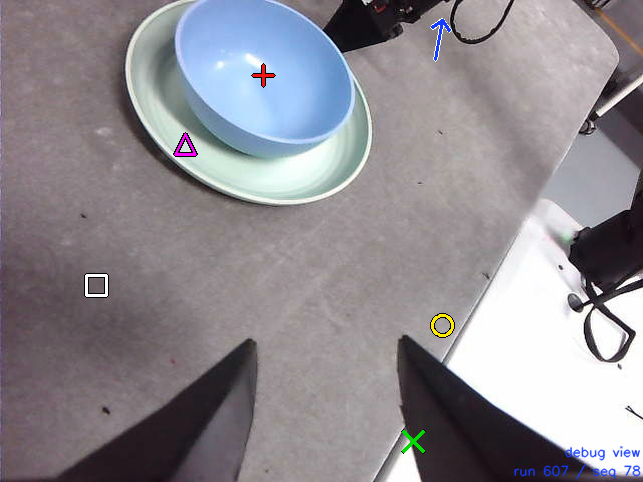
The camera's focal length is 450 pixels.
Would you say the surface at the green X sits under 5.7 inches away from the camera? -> yes
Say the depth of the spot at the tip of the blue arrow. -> It's 22.9 inches away.
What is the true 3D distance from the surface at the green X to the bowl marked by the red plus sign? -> Approximately 14.3 inches.
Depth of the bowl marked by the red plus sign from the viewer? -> Roughly 15.9 inches from the viewpoint.
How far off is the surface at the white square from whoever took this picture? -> Close to 11.0 inches.
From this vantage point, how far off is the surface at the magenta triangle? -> Looks like 13.5 inches.
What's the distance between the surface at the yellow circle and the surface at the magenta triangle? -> I'd say 9.8 inches.
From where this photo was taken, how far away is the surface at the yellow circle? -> The depth is 14.9 inches.
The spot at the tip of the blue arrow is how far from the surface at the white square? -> It comes to 20.4 inches.
